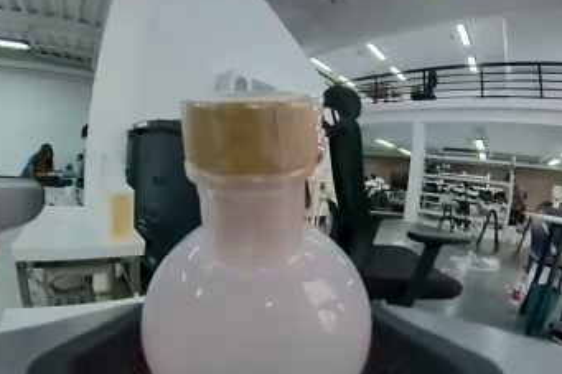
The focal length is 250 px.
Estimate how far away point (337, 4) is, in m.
5.723
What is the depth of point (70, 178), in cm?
207.7
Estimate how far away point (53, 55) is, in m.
3.221
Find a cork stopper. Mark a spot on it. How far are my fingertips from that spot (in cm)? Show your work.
Where the fingertips would meet: pixel (241, 299), depth ≈ 10.7 cm
Cork stopper: pixel (249, 137), depth ≈ 5.0 cm
Ahead = object depth - fingertip depth = 5.0 - 10.7 = -5.7 cm
Right of the fingertips ≈ 0.6 cm
Down from the fingertips ≈ -6.2 cm
Total distance = √(ahead² + right² + down²) = √((-5.7)² + 0.6² + (-6.2)²) = 8.4 cm
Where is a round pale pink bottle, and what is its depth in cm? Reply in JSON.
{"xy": [257, 322], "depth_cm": 5.4}
